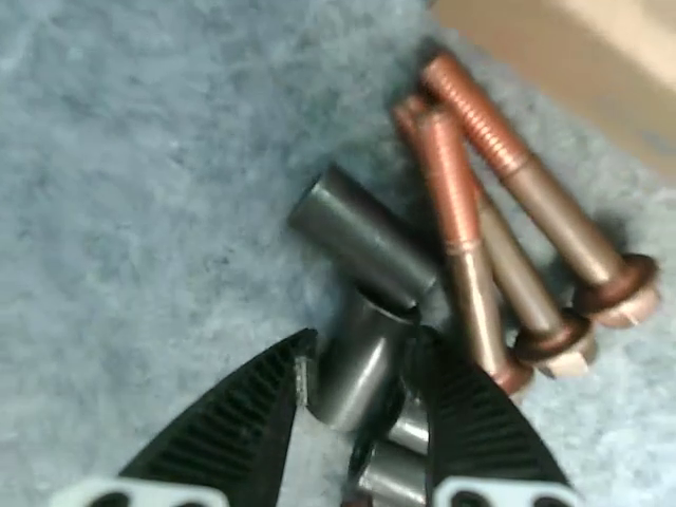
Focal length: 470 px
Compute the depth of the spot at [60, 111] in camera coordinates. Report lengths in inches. Approx. 4.4 inches.
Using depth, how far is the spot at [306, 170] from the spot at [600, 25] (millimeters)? Approx. 68 millimeters.
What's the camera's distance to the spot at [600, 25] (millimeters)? Approx. 63 millimeters.
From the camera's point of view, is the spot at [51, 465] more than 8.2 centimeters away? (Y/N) Y.
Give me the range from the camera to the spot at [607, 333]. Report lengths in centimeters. Approx. 12.5 centimeters.
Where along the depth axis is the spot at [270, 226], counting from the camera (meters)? Approx. 0.119 meters.
